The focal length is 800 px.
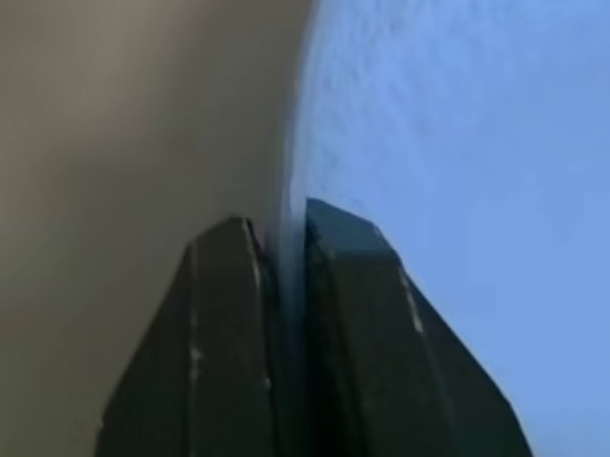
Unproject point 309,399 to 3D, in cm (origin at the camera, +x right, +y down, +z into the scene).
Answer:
(0.0, 1.6, 7.6)

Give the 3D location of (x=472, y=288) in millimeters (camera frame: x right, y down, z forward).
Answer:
(25, 9, 126)

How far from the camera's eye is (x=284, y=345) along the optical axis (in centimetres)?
7.8

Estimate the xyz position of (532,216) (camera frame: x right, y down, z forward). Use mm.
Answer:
(37, -2, 137)

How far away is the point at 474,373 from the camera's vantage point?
0.072m

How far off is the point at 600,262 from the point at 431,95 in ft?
0.133

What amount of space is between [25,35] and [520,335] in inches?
3.87

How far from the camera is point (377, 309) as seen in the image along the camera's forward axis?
0.074 meters

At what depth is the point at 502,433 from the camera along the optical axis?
69 mm

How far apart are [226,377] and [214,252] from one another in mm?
17

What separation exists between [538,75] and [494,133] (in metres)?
0.018

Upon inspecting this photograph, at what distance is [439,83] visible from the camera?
0.136m

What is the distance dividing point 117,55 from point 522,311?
0.082 meters

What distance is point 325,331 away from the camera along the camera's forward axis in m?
0.074

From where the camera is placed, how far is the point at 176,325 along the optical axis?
7.2 centimetres

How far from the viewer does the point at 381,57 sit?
129 millimetres

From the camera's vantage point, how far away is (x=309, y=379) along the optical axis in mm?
77
